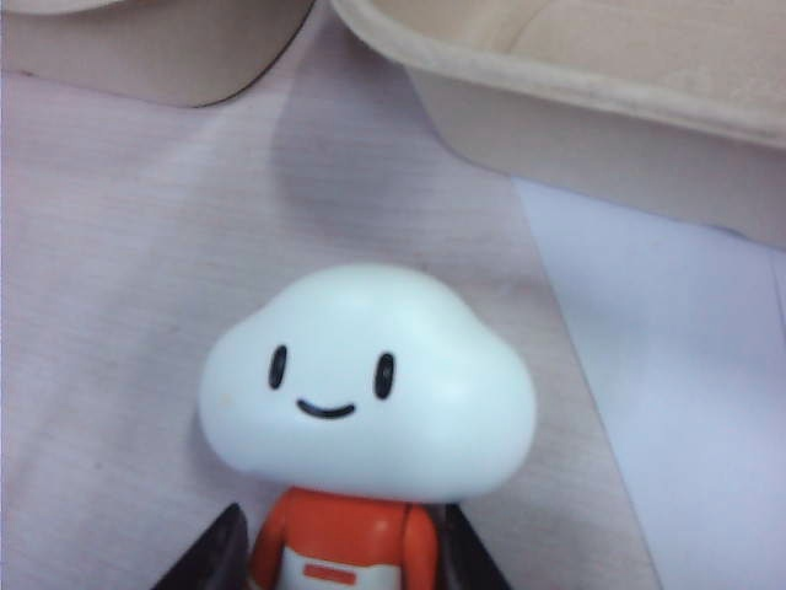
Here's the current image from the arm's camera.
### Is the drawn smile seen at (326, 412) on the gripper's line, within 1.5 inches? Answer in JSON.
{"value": true}

